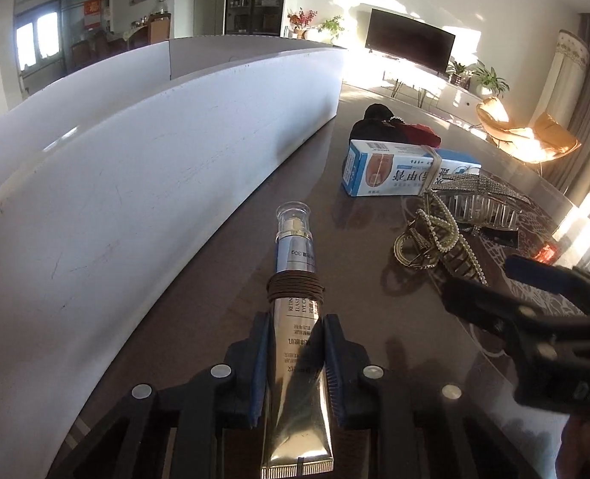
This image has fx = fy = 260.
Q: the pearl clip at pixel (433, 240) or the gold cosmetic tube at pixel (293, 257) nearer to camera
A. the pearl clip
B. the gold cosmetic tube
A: B
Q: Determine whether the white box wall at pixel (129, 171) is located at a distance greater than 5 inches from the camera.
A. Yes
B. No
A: B
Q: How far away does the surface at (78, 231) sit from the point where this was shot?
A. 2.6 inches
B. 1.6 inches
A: A
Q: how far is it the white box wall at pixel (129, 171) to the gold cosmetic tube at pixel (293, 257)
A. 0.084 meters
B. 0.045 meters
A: A
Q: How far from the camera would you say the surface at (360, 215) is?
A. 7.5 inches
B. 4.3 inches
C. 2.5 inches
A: A
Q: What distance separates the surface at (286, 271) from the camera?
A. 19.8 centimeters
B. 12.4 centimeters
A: B
